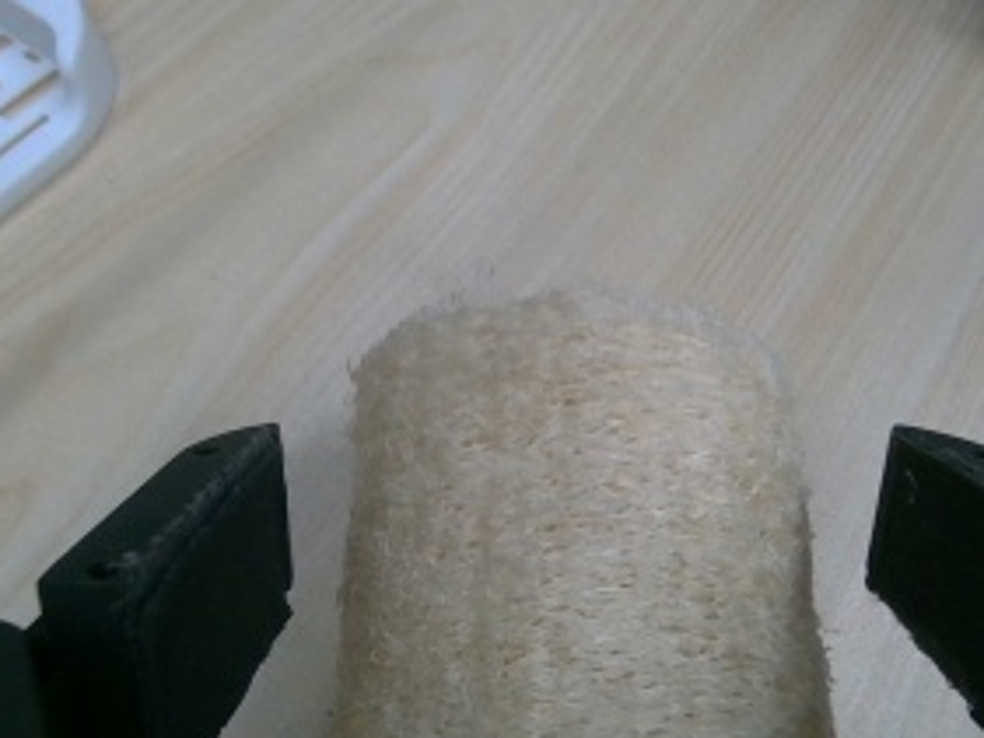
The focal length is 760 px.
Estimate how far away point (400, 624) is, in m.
0.082
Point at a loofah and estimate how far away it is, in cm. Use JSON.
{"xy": [583, 673], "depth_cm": 7.4}
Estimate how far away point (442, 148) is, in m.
0.174
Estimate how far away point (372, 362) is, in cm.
10.0
